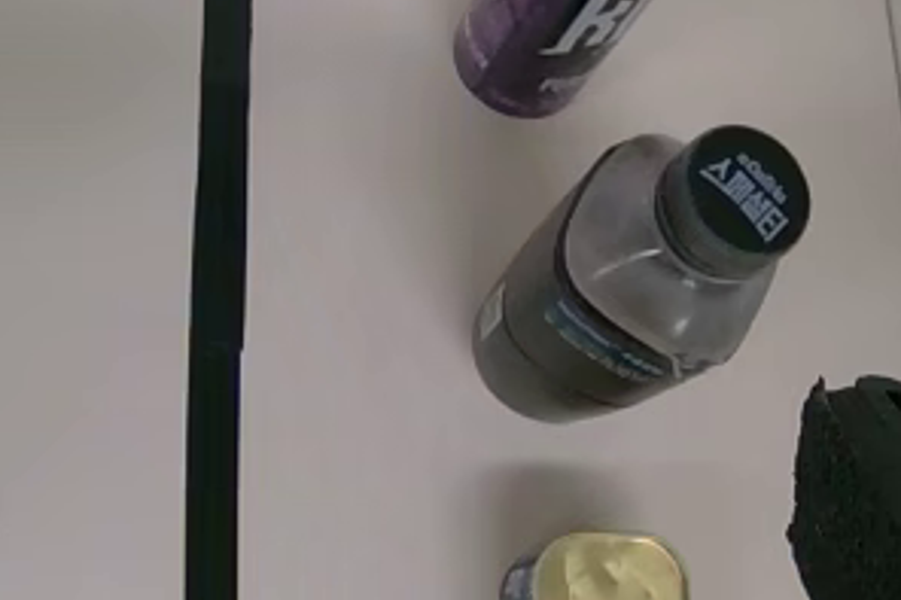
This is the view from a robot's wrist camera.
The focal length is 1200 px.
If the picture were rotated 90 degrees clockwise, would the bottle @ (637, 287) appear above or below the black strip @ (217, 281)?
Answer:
below
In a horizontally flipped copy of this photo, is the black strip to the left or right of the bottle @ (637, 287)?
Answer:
right
